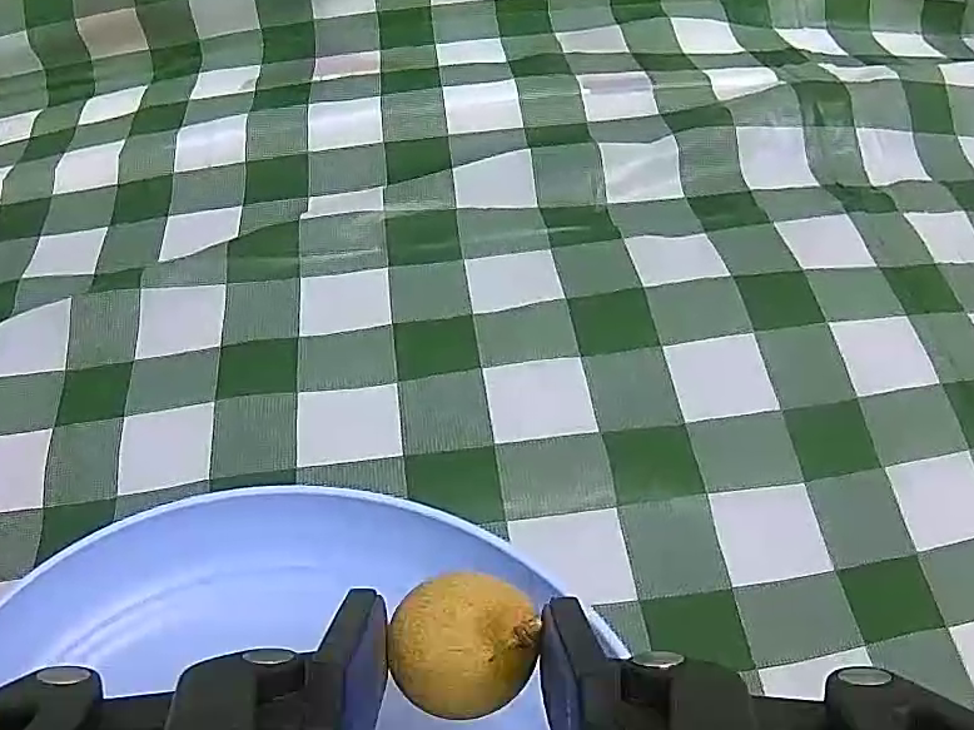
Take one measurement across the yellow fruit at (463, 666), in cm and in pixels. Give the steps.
True span ≈ 2.2 cm
Edges: (463, 572), (463, 719)
Span in the image = 719 − 572 = 147 px
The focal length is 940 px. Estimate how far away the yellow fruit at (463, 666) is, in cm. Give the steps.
Distance from the camera = focal length × true span ÷ span in the image = 940 × 2.2 ÷ 147 = 14.1 cm
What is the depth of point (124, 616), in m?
0.24
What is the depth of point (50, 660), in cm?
23.2
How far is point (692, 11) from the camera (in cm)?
46.5
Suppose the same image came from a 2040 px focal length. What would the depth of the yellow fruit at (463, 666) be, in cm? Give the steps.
Distance from the camera = focal length × true span ÷ span in the image = 2040 × 2.2 ÷ 147 = 30.5 cm
